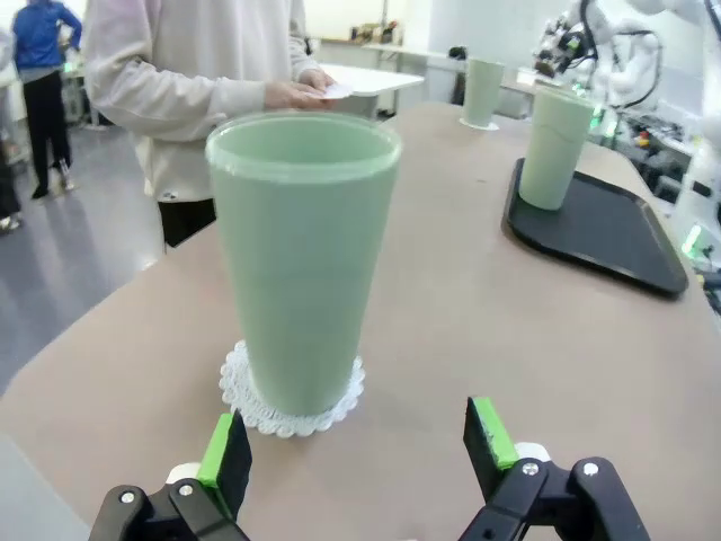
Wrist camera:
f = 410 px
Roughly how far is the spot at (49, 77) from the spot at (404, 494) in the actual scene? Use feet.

approx. 10.0 ft

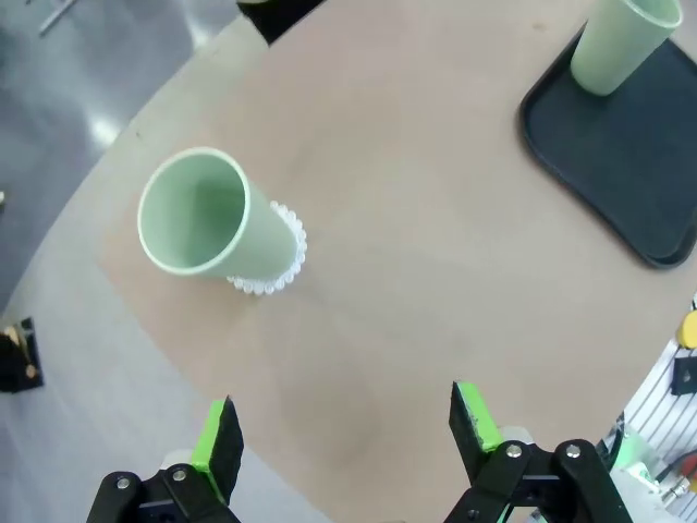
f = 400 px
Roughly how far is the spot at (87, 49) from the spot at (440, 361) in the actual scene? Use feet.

approx. 7.7 ft

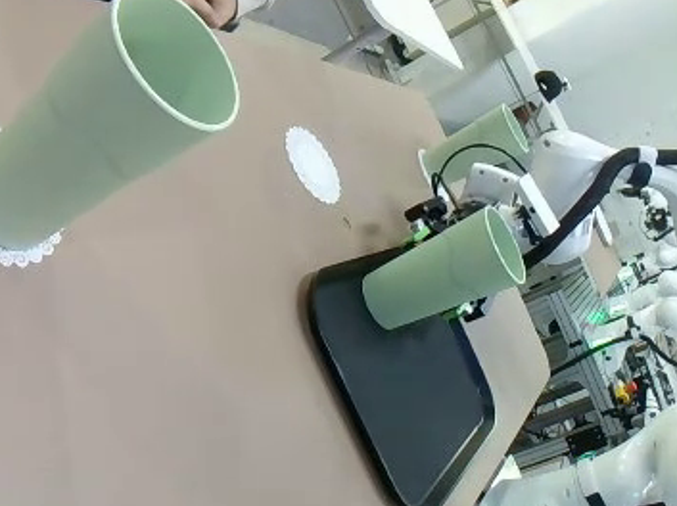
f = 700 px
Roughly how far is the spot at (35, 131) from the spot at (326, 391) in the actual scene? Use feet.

approx. 1.2 ft

